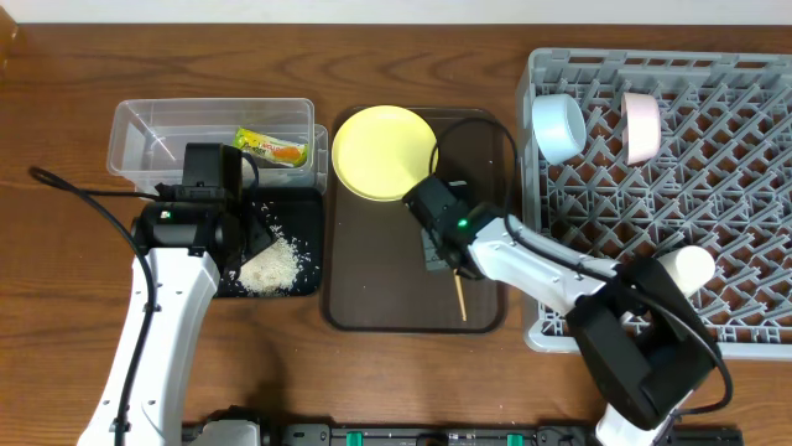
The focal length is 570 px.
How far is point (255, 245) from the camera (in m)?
0.70
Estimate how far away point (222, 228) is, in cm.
53.2
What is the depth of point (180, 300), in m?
0.48
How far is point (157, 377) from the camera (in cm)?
43.8
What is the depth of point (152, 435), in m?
0.41
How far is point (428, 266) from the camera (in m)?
0.83
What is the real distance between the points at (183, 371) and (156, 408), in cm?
5.2
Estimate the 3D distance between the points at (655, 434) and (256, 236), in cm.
49.6
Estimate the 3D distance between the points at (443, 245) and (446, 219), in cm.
5.4
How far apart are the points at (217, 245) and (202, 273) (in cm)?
3.9
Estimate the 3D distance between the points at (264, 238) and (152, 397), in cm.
30.0
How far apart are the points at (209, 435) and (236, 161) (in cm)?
30.3
